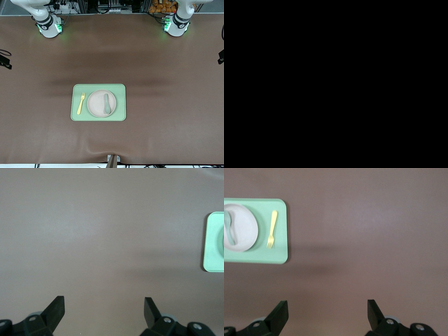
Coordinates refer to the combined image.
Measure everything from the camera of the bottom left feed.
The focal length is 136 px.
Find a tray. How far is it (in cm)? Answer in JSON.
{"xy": [214, 241], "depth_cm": 60.0}
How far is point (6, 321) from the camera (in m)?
0.101
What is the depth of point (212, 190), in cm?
58.3
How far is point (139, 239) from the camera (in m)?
0.607
